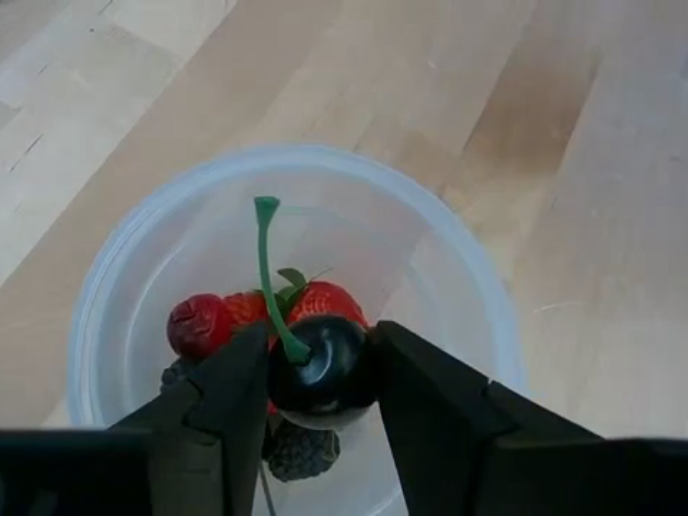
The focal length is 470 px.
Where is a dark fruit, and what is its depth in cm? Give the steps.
Position in the image: (308, 449)
Endpoints: (273, 449), (335, 461)
Size in pixels = √((335 − 273)² + (461 − 449)²) = 63 px
Physical size ≈ 2.3 cm
Distance = focal length × physical size / size in pixels = 470 × 2.3 / 63 = 17.2 cm
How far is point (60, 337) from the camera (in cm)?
18.5
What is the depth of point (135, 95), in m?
0.223
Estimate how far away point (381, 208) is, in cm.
13.6
